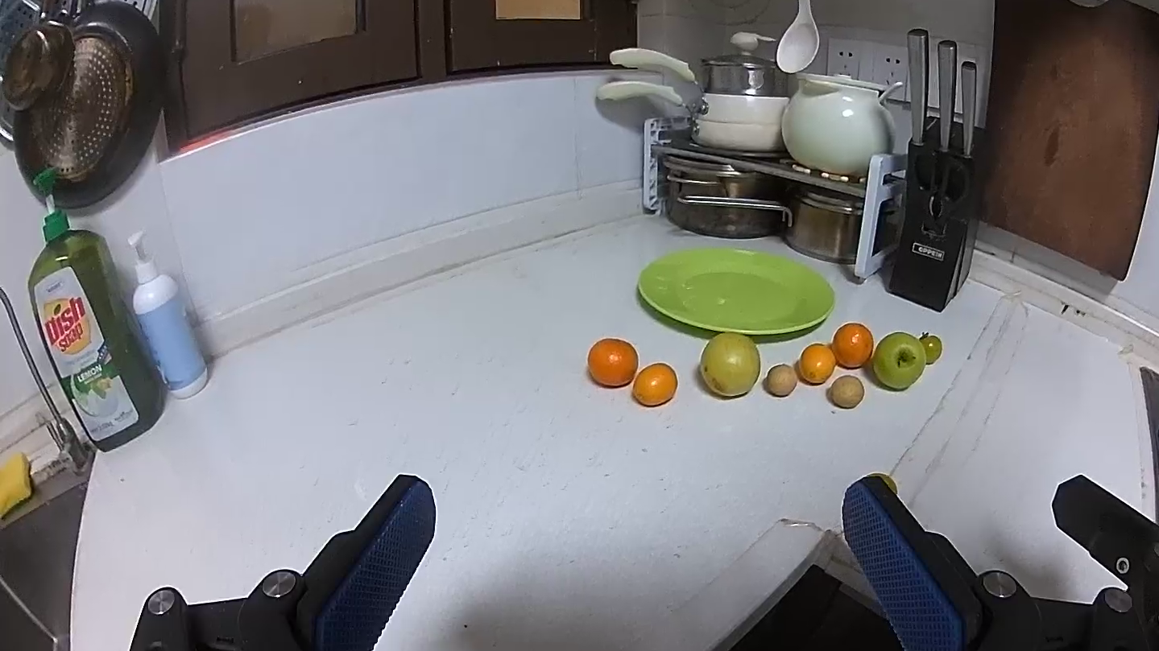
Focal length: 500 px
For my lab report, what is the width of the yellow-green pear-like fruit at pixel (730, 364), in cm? 4.9 centimetres
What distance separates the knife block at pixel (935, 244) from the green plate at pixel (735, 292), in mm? 263 millimetres
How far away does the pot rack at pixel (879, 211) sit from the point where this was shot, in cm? 57.1 centimetres
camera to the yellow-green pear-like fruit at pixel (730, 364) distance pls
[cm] 38.5 centimetres
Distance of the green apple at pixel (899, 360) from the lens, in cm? 39.2 centimetres
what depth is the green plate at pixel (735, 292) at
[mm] 569 millimetres
